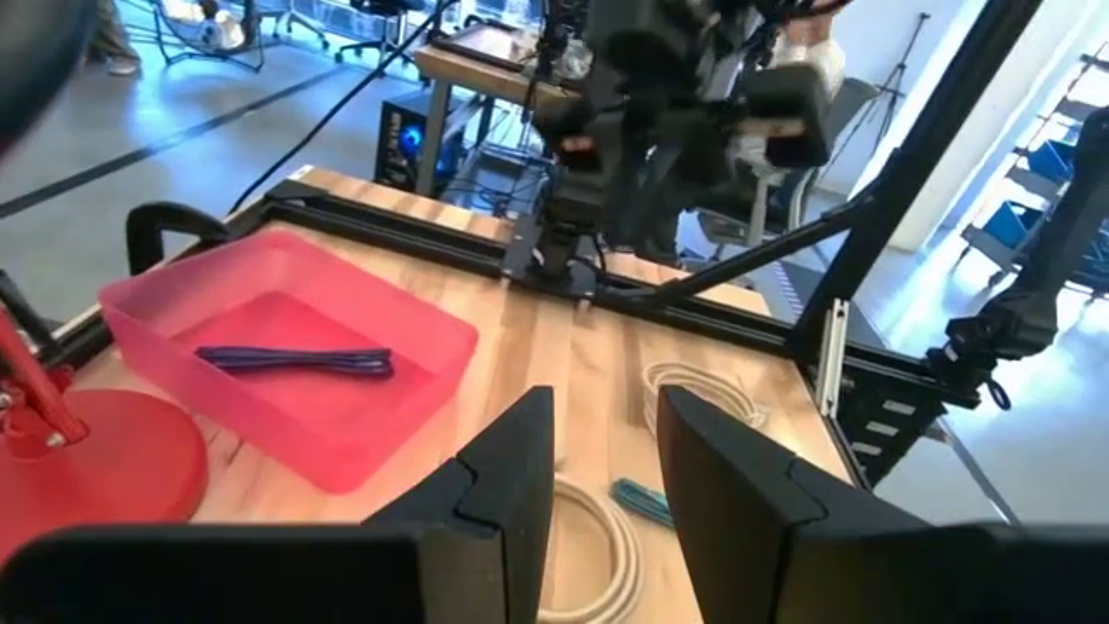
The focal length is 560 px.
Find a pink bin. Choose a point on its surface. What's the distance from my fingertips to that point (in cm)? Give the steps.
Where the fingertips would meet: at (610, 415), depth ≈ 11.0 cm
Pink bin: at (264, 293), depth ≈ 58.6 cm
Forward = object depth − fingertip depth = 58.6 − 11.0 = 47.6 cm
Right of the fingertips ≈ -31.9 cm
Down from the fingertips ≈ -4.4 cm
Total distance = √(forward² + right² + down²) = √(47.6² + (-31.9)² + (-4.4)²) = 57.5 cm
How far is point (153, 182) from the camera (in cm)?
237.9
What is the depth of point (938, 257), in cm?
428.6
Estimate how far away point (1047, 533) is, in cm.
3.5
